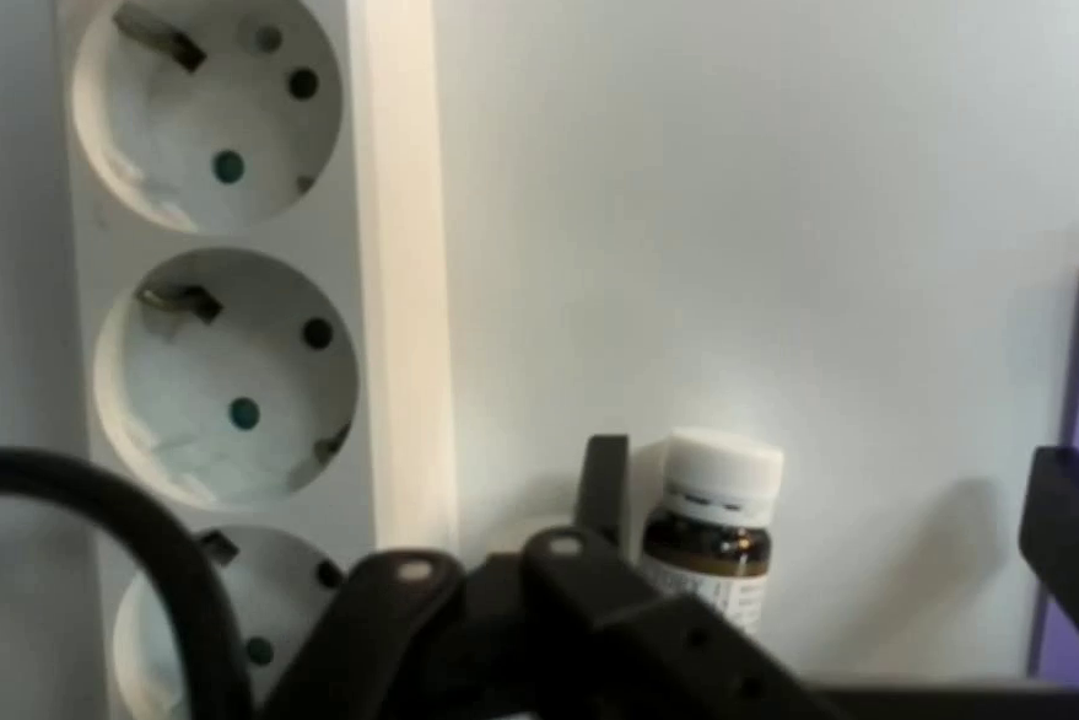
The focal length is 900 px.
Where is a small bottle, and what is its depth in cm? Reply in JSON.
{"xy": [703, 541], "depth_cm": 15.8}
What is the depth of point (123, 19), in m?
0.139
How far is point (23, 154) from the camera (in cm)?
17.6
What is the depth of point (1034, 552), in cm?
15.8
